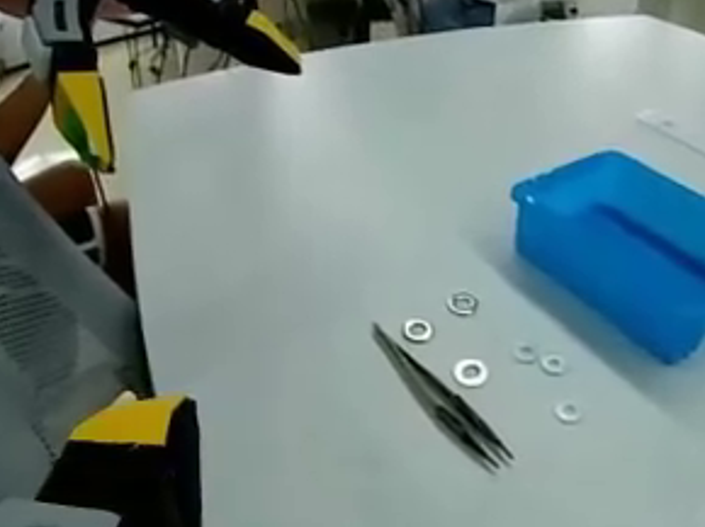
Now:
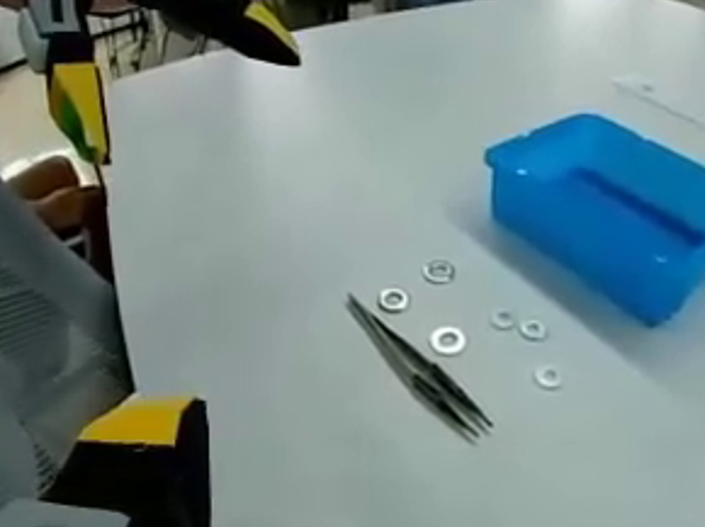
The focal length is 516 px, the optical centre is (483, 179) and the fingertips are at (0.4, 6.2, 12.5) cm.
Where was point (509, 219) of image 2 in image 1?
[532, 254]
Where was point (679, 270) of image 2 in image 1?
[698, 310]
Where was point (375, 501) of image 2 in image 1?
[396, 526]
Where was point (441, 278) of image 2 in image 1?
[464, 310]
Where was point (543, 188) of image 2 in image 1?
[567, 224]
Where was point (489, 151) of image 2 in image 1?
[516, 187]
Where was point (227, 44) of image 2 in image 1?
[240, 59]
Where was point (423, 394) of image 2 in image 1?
[446, 424]
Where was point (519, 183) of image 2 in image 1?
[543, 218]
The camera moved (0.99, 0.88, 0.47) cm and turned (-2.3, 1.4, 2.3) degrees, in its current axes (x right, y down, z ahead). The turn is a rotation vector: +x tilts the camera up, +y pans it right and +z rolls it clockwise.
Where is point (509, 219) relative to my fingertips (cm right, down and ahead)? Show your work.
In image 1: (532, 254)
Lens distortion: small
Without the rotation = (532, 254) rotated by (2.3, -1.4, -2.3) degrees = (522, 231)
Parallax in x = 522 - 509 = 13 px
Pixels from centre = 522 - 483 = 39 px
Depth = (focal length × move right - pixels from centre × move ahead) / parallax = (516 × 0.99 - 39 × 0.47) / 13 = (510.84 - 18.33) / 13 = 492.51 / 13 = 37.9 cm
Right of the camera = (x - centre x) × depth / focal length = (509 - 483) × 37.9 / 516 = 1.9 cm
Down from the camera = (y - centre y) × depth / focal length = (219 - 179) × 37.9 / 516 = 2.9 cm
Offset = (right, down, depth) - fingertips = (1.9, 2.9, 37.9) - (0.4, 6.2, 12.5) = (1.5, -3.3, 25.4) cm
Is that point where the fingertips would close? no
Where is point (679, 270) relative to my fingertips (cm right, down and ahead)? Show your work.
In image 1: (698, 310)
Lens distortion: too large to triangulate
Depth by eye ≈ 26.7 cm
Right of the camera ≈ 10.8 cm
Down from the camera ≈ 5.0 cm
Offset = (right, down, depth) - fingertips = (10.8, 5.0, 26.7) - (0.4, 6.2, 12.5) = (10.4, -1.2, 14.2) cm
Is that point where the fingertips would close? no
